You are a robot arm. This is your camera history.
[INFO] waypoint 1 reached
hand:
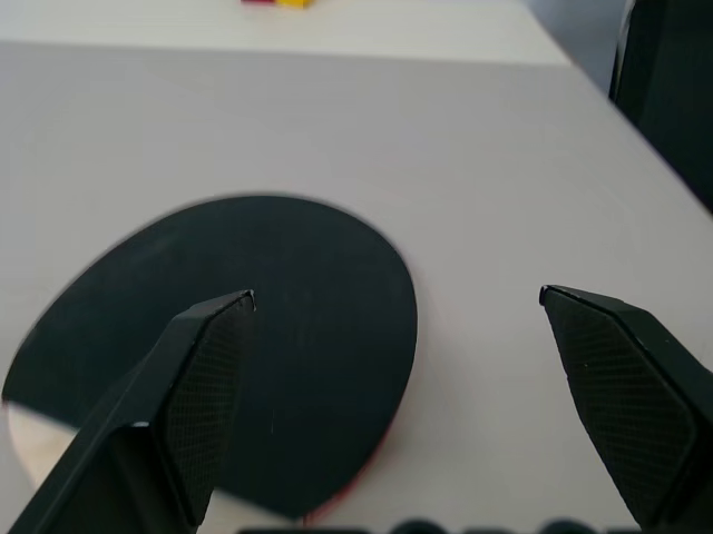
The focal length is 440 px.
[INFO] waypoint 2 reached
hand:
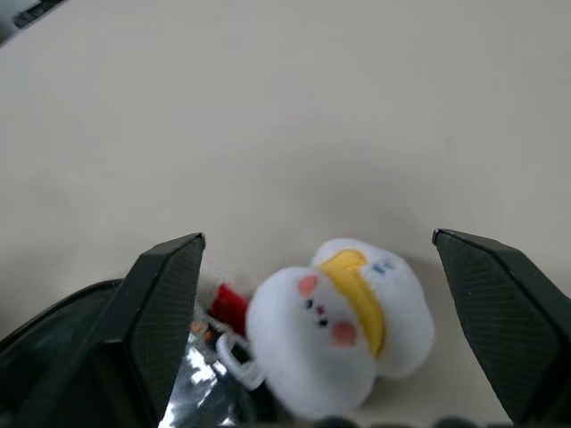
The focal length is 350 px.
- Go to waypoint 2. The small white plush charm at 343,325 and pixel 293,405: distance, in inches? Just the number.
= 1.4
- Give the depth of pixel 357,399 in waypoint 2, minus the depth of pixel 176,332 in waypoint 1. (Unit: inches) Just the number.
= 2.1
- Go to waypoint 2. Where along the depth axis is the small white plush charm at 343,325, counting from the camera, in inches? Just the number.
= 5.1
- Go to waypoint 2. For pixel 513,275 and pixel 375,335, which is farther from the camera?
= pixel 375,335
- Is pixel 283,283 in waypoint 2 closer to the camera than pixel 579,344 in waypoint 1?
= no
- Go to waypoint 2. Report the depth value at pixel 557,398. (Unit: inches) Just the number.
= 2.5
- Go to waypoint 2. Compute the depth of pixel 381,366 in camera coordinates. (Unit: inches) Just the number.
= 5.5
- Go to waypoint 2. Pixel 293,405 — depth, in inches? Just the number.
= 5.1
